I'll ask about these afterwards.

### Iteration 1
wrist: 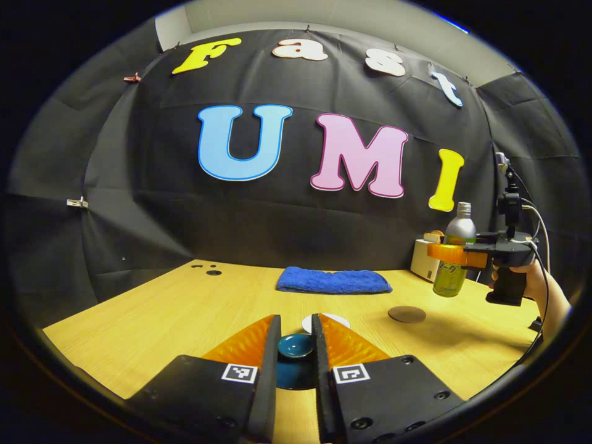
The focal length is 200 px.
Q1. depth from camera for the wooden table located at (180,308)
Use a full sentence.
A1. The camera is separated from the wooden table located at (180,308) by 32.9 cm.


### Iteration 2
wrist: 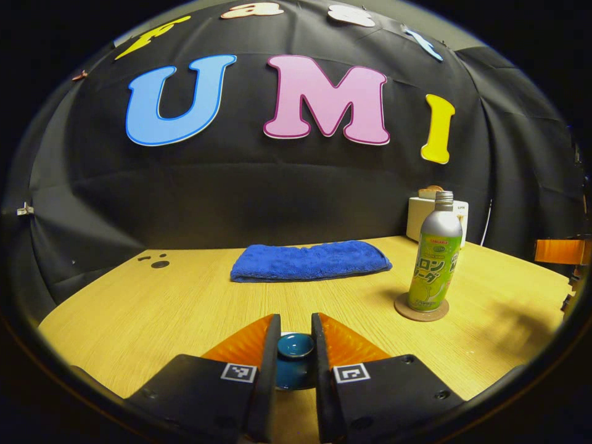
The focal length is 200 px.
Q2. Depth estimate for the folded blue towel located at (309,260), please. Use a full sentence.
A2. The camera depth at the folded blue towel located at (309,260) is 41.9 cm.

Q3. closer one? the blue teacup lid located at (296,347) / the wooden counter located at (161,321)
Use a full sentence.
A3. Between the blue teacup lid located at (296,347) and the wooden counter located at (161,321), the one more in the foreground is the blue teacup lid.

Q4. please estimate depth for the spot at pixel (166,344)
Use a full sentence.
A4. The estimated depth of the spot at pixel (166,344) from the camera is 16.3 cm.

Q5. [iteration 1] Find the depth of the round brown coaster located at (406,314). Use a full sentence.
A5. The distance from the camera to the round brown coaster located at (406,314) comes out to 36.5 cm.

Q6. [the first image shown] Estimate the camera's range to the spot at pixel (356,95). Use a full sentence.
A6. Along the camera's viewing axis, the spot at pixel (356,95) is 61.7 cm out.

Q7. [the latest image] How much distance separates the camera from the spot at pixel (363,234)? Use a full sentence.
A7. The distance between the lens and the spot at pixel (363,234) is 61.5 cm.

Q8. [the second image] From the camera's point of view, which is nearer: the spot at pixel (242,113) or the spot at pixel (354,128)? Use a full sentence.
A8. Comparing how far the spot at pixel (242,113) and the spot at pixel (354,128) are from the camera, the nearer is the spot at pixel (242,113).

